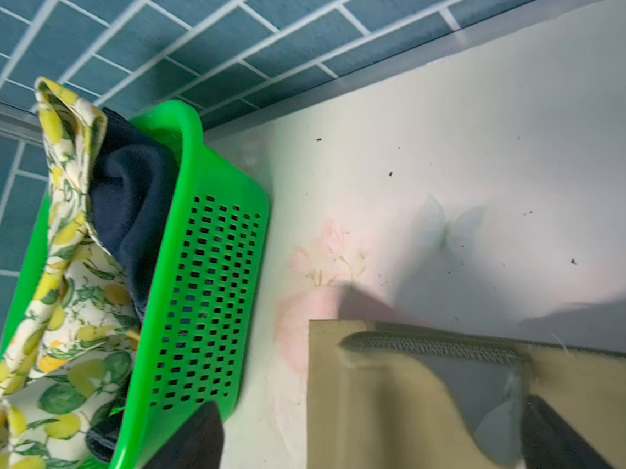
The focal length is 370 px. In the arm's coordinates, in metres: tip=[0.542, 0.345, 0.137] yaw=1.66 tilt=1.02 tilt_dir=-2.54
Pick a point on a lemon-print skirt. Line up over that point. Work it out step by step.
Lemon-print skirt: pixel (59, 318)
Going straight down, the gripper lands at: (512, 386)
Gap right in the picture ≈ -0.296 m
Gap up in the picture ≈ 0.036 m
Picture right, in the arm's axes = (cos(yaw), sin(yaw)) = (cos(1.66), sin(1.66)) = (-0.089, 0.996)
Picture up, in the arm's axes = (-sin(yaw), cos(yaw)) = (-0.996, -0.089)
Move = gap right × picture right + gap up × picture up = -0.296 × (-0.089, 0.996) + 0.036 × (-0.996, -0.089) = (-0.010, -0.298) m
New position = tip + move = (0.542, 0.345) + (-0.010, -0.298) = (0.532, 0.047) m
Distance to move = √((-0.010)² + (-0.298)²) = 0.298 m
Lined up already (within 0.02 m)? 0.298 ≥ 0.02, so no
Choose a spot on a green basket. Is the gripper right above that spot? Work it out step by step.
Green basket: pixel (206, 272)
Going straight down, the gripper lands at: (512, 386)
Gap right in the picture ≈ -0.183 m
Gap up in the picture ≈ 0.063 m
Picture right, in the arm's axes = (cos(yaw), sin(yaw)) = (cos(1.66), sin(1.66)) = (-0.089, 0.996)
Picture up, in the arm's axes = (-sin(yaw), cos(yaw)) = (-0.996, -0.089)
Move = gap right × picture right + gap up × picture up = -0.183 × (-0.089, 0.996) + 0.063 × (-0.996, -0.089) = (-0.046, -0.188) m
New position = tip + move = (0.542, 0.345) + (-0.046, -0.188) = (0.496, 0.157) m
Distance to move = √((-0.046)² + (-0.188)²) = 0.194 m
Lined up (within 0.02 m)? 0.194 ≥ 0.02, so no
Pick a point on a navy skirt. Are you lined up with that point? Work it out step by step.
Navy skirt: pixel (132, 204)
Going straight down, the gripper lands at: (512, 386)
Gap right in the picture ≈ -0.214 m
Gap up in the picture ≈ 0.104 m
Picture right, in the arm's axes = (cos(yaw), sin(yaw)) = (cos(1.66), sin(1.66)) = (-0.089, 0.996)
Picture up, in the arm's axes = (-sin(yaw), cos(yaw)) = (-0.996, -0.089)
Move = gap right × picture right + gap up × picture up = -0.214 × (-0.089, 0.996) + 0.104 × (-0.996, -0.089) = (-0.085, -0.222) m
New position = tip + move = (0.542, 0.345) + (-0.085, -0.222) = (0.457, 0.123) m
Distance to move = √((-0.085)² + (-0.222)²) = 0.238 m
Lined up (within 0.02 m)? 0.238 ≥ 0.02, so no
